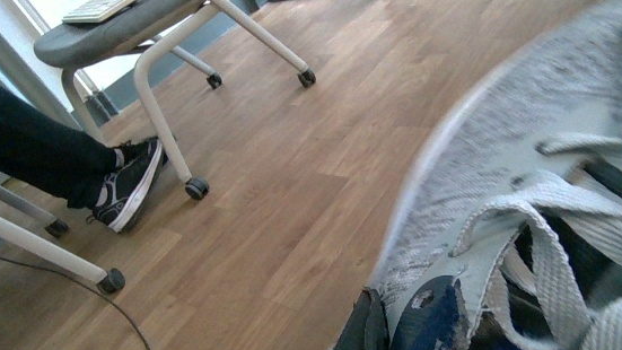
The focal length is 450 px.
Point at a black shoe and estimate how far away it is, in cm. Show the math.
Pixel: (125, 186)
Edges: (110, 174), (148, 190)
Span in the image = sqrt((148 - 110)**2 + (190 - 174)**2) = 41 px
True span ~ 11.0 cm
Depth = focal length * true span / span in the image = 450 * 11.0 / 41 = 120.7 cm
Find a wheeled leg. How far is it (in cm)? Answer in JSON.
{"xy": [111, 282], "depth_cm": 102.9}
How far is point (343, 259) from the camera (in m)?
0.83
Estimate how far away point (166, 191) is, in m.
1.31
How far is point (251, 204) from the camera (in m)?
1.09
